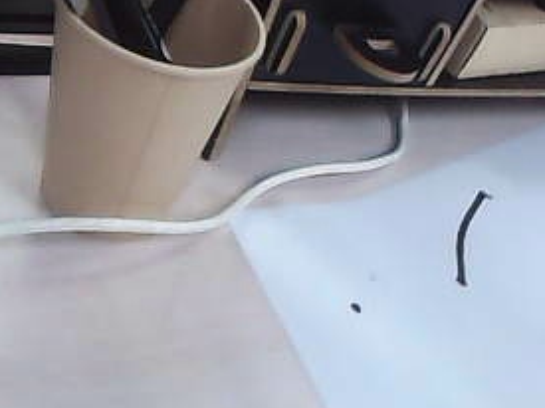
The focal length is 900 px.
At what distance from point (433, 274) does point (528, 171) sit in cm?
12.6

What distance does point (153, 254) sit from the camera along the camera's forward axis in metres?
0.359

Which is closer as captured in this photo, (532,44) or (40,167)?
(40,167)

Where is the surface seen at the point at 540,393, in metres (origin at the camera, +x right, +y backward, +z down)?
(0.113, -0.380, 0.080)

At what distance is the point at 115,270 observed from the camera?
13.58 inches

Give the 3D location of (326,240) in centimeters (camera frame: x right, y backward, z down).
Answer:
(2.4, -40.2, 1.6)

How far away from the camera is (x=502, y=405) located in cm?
36.7

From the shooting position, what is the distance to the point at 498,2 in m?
0.457

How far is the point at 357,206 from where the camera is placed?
429 mm

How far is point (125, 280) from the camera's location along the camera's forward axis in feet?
1.127

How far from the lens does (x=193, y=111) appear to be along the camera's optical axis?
31.5 cm

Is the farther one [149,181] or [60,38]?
[149,181]

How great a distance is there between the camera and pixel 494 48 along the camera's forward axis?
17.94 inches

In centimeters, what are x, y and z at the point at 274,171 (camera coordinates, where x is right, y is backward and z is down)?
(0.1, -42.6, -1.5)

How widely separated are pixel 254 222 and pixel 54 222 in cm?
9.6

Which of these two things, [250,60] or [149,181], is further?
[149,181]

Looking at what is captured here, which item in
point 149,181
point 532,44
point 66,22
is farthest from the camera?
point 532,44

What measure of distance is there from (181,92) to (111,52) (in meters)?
0.027

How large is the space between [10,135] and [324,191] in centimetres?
14.5

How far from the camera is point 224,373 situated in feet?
1.075

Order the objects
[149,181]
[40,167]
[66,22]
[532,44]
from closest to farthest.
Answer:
[66,22] < [149,181] < [40,167] < [532,44]

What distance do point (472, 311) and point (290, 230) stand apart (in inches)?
3.53

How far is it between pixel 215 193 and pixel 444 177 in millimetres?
138
